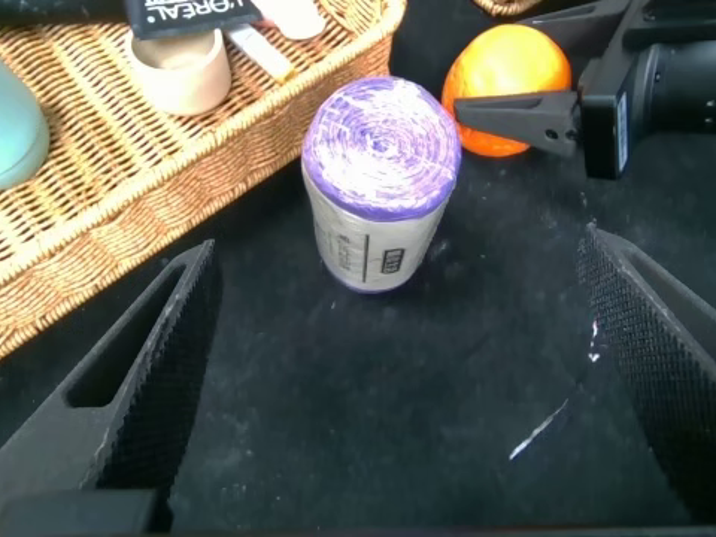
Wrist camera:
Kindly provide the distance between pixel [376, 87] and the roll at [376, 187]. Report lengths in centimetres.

~4.6 centimetres

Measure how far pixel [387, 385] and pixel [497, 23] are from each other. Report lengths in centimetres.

~27.7 centimetres

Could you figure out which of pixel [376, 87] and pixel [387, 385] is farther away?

pixel [387, 385]

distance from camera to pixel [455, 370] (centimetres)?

~27.8 centimetres

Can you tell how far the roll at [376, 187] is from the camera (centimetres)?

~18.2 centimetres

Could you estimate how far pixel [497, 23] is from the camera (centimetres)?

~35.6 centimetres

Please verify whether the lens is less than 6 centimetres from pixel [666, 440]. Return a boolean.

false

